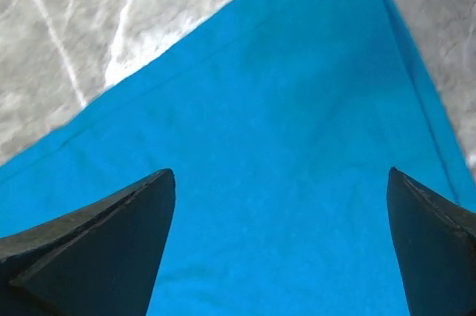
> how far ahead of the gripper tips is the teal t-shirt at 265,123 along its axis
Close to 5 cm.
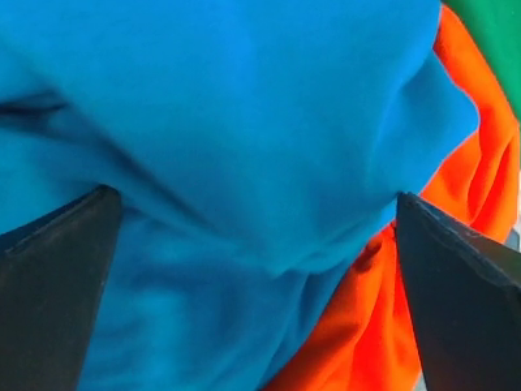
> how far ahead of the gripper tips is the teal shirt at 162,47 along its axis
Close to 2 cm.
